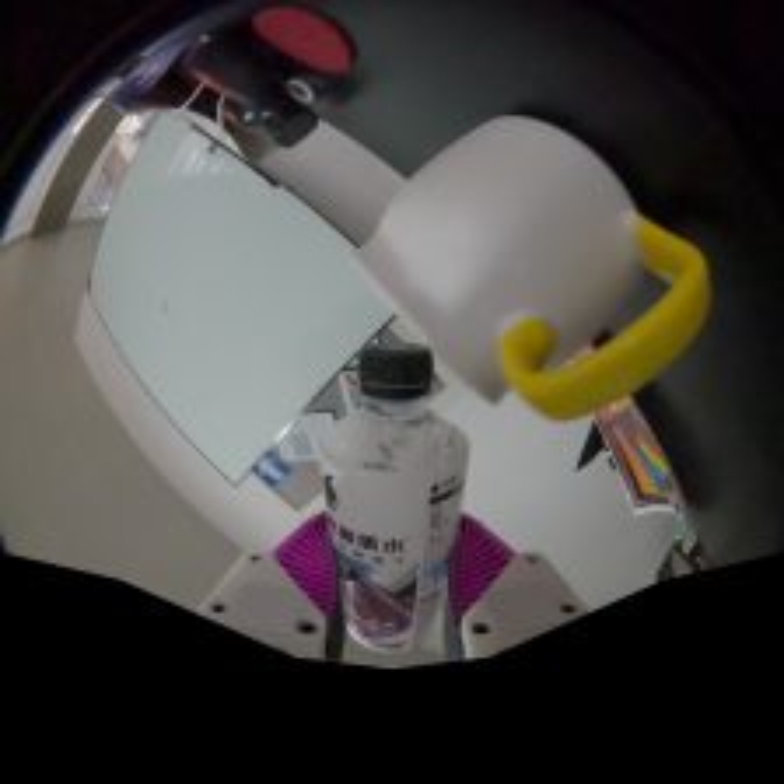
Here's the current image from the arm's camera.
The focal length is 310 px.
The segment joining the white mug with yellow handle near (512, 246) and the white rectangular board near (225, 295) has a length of 77 cm.
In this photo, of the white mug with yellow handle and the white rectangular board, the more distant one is the white rectangular board.
